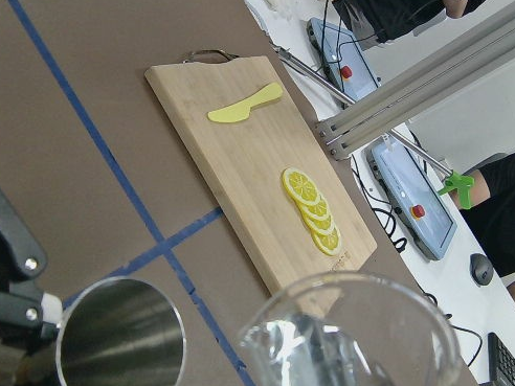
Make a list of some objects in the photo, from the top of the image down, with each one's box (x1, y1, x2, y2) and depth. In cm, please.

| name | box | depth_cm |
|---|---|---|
| wooden cutting board | [145, 56, 376, 292] | 56.2 |
| yellow knife | [207, 83, 283, 123] | 59.8 |
| lemon slice | [282, 167, 321, 206] | 61.6 |
| green clamp | [438, 171, 474, 209] | 125.9 |
| lemon slice | [298, 192, 331, 222] | 61.7 |
| lemon slice | [301, 213, 335, 236] | 61.2 |
| lemon slice | [312, 227, 342, 256] | 61.5 |
| black computer mouse | [470, 253, 494, 286] | 129.1 |

